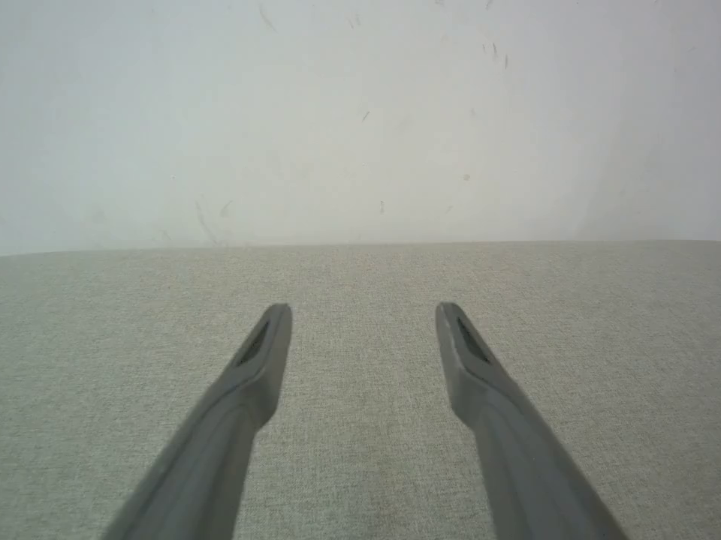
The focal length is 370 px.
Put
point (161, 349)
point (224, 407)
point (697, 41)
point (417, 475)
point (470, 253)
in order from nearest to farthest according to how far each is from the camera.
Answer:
point (224, 407), point (417, 475), point (161, 349), point (470, 253), point (697, 41)

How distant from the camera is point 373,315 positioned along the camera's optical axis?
0.290m

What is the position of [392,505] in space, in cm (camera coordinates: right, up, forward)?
(1.5, -11.0, 17.3)

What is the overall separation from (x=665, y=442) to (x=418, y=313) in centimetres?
17.1

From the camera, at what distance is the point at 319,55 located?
1.457 feet

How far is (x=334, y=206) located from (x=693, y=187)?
1.981 ft

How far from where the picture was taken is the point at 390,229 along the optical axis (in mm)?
581

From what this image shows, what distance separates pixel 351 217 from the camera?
0.565 metres

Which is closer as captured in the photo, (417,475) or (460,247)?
(417,475)

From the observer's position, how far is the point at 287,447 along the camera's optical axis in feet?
0.640

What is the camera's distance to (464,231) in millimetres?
591

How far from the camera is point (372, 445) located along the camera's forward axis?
7.73 inches

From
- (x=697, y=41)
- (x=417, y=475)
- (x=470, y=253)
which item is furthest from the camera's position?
(x=697, y=41)

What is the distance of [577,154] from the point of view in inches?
21.10

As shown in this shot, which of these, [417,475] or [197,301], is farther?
[197,301]

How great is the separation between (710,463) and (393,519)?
7.02 inches

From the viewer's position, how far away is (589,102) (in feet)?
1.622

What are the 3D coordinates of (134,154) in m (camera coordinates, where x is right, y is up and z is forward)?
(-0.297, 0.152, 0.493)

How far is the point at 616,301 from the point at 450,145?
302mm

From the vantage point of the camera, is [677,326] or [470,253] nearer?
[677,326]

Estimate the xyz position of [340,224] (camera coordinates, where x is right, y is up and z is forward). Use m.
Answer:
(-0.031, 0.068, 0.569)

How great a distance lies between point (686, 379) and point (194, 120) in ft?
1.839

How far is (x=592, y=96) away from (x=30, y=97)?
28.52 inches
